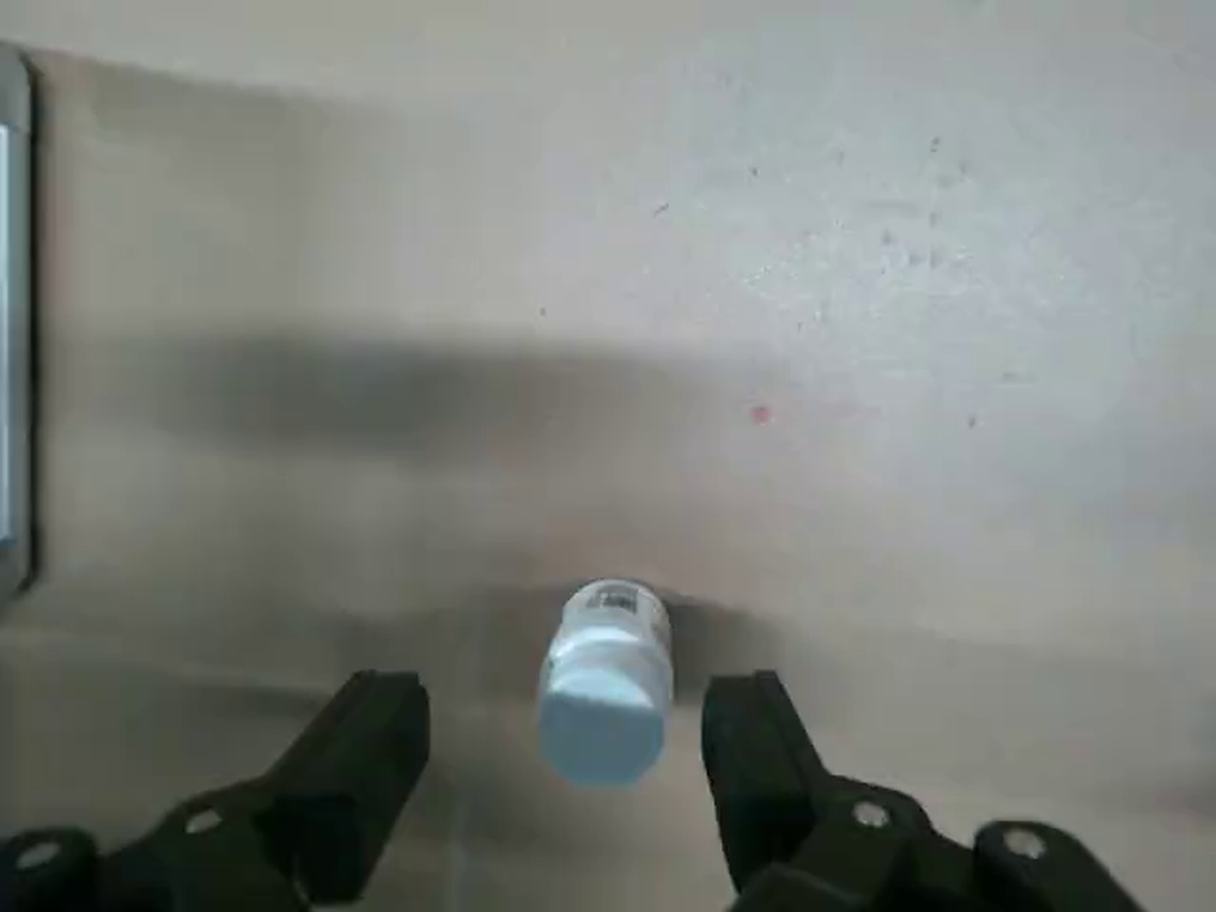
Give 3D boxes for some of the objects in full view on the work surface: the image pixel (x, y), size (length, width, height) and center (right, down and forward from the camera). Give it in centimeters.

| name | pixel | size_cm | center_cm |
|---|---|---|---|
| white pill bottle | [607, 681] | [3.0, 2.9, 5.7] | [0.1, 5.3, 18.7] |

